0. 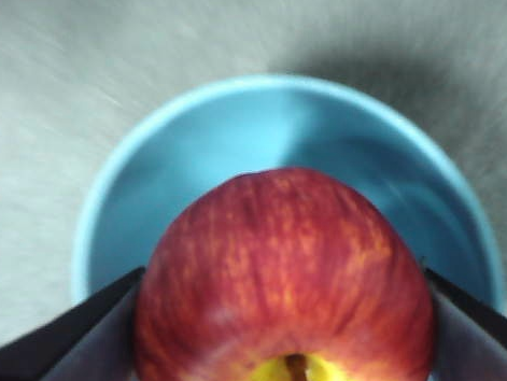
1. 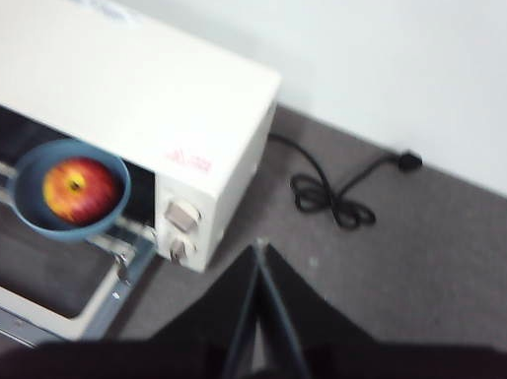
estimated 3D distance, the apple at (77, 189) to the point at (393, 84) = 48.6 cm
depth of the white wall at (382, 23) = 61.5 cm
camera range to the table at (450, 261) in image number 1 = 68.6 cm
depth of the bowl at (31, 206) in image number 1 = 48.1 cm
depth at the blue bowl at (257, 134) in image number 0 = 17.3 cm
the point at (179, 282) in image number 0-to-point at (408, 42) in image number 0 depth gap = 7.2 cm
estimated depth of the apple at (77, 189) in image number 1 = 47.2 cm
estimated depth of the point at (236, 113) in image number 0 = 15.2 cm
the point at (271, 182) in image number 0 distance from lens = 10.7 cm
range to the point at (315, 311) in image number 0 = 9.2 cm
